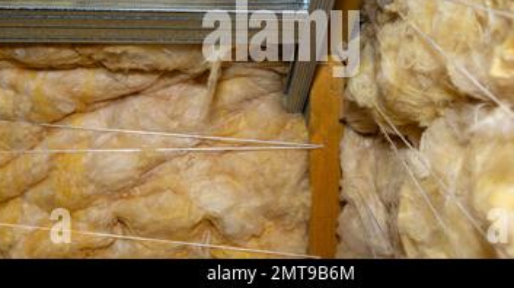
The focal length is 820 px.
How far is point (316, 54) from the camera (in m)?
1.282
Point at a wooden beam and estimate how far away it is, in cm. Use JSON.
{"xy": [325, 160], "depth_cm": 136.0}
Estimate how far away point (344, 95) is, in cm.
133.2
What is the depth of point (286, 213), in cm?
137.4
